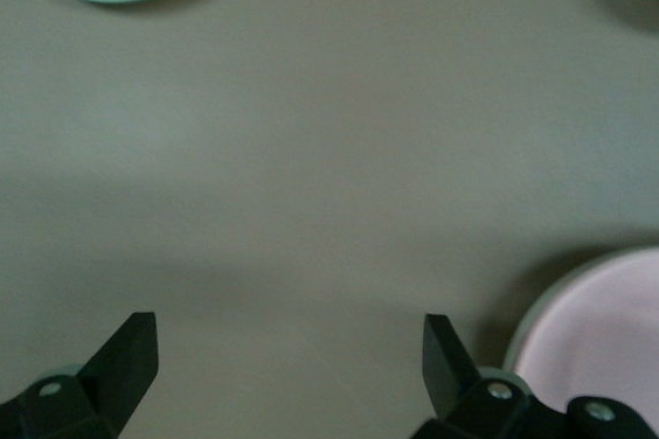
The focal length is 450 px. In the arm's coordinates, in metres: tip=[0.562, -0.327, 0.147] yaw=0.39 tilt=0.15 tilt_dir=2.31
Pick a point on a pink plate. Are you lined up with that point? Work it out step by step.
Pink plate: pixel (607, 334)
Where the gripper would land: (315, 270)
Gap right in the picture ≈ 0.185 m
Gap up in the picture ≈ -0.039 m
Picture right, in the arm's axes = (cos(yaw), sin(yaw)) = (cos(0.39), sin(0.39)) = (0.925, 0.380)
Picture up, in the arm's axes = (-sin(yaw), cos(yaw)) = (-0.380, 0.925)
Move = gap right × picture right + gap up × picture up = 0.185 × (0.925, 0.380) + (-0.039) × (-0.380, 0.925) = (0.186, 0.034) m
Goal = tip + move = (0.562, -0.327) + (0.186, 0.034) = (0.748, -0.293) m
Distance to move = √(0.186² + 0.034²) = 0.189 m
Lined up (within 0.02 m)? 0.189 ≥ 0.02, so no
